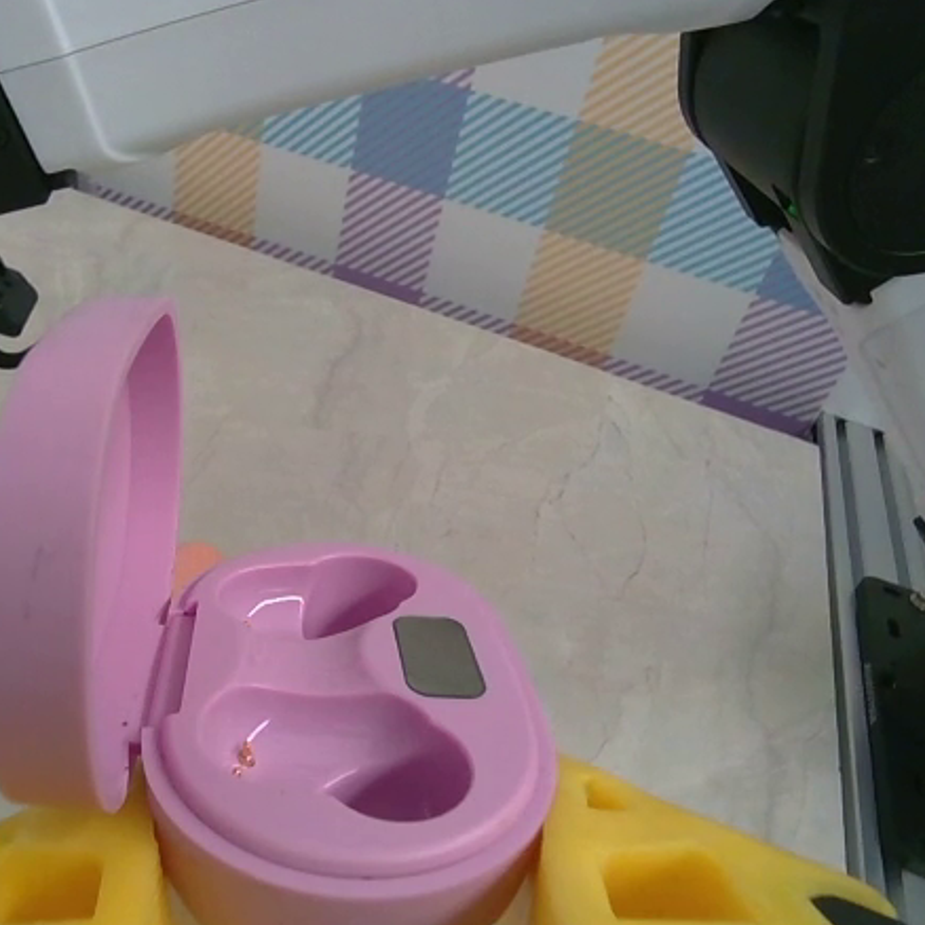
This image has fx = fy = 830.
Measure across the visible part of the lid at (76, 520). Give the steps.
Real size: about 4.1 cm
Edges: (55, 803), (93, 302)
Apparent size = sqrt((93 - 55)^2 + (803 - 302)^2) = 502 px
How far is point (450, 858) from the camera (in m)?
0.07
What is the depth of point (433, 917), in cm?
6.6
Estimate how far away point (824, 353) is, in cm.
65.7
